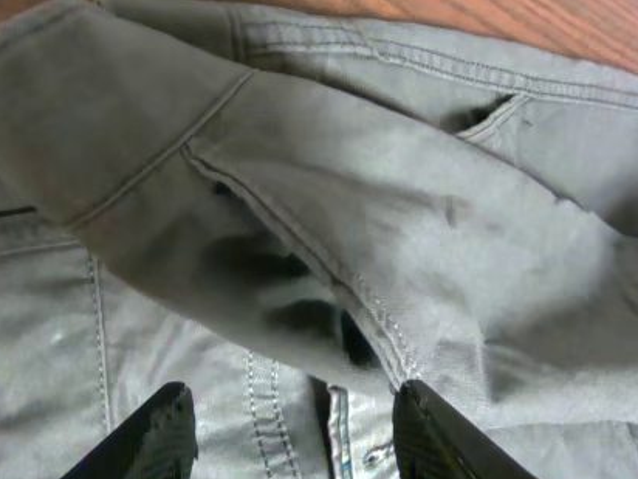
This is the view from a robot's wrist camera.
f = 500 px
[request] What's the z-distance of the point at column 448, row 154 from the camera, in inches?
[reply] about 7.9 inches
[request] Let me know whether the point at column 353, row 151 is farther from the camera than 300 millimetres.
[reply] nope
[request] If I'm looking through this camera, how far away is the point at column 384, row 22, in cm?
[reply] about 19.7 centimetres
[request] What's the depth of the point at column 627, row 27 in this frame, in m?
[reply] about 0.295 metres
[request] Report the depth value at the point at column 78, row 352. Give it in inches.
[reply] about 5.6 inches
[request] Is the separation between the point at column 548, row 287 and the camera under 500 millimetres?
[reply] yep
